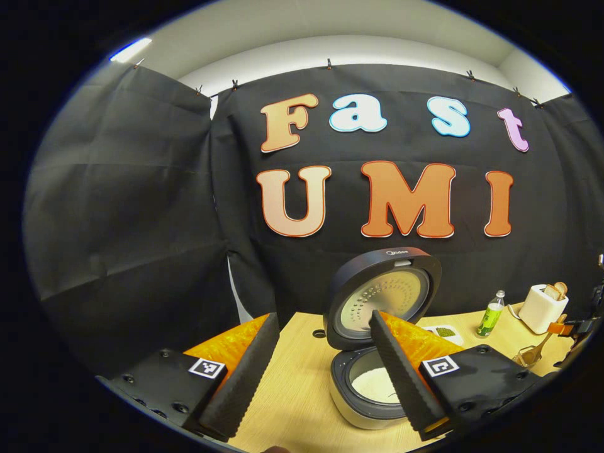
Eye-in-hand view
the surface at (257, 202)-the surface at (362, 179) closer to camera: The surface at (362, 179)
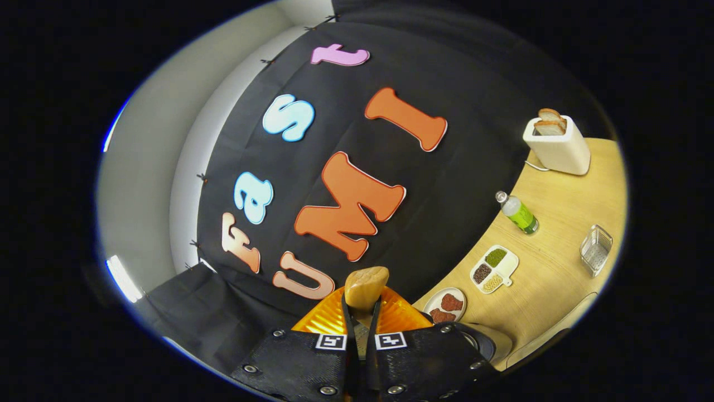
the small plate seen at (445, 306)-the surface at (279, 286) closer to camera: The small plate seen at (445, 306)
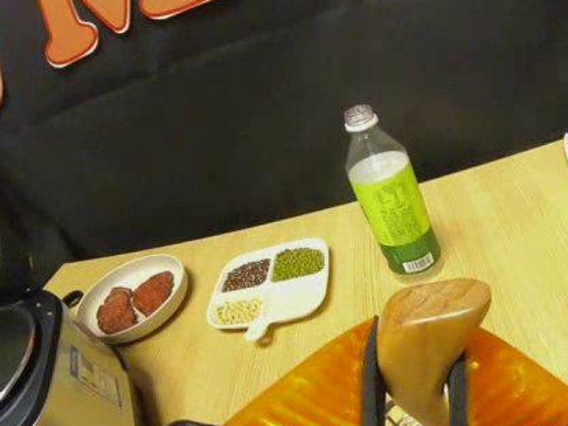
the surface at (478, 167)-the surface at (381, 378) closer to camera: The surface at (381, 378)
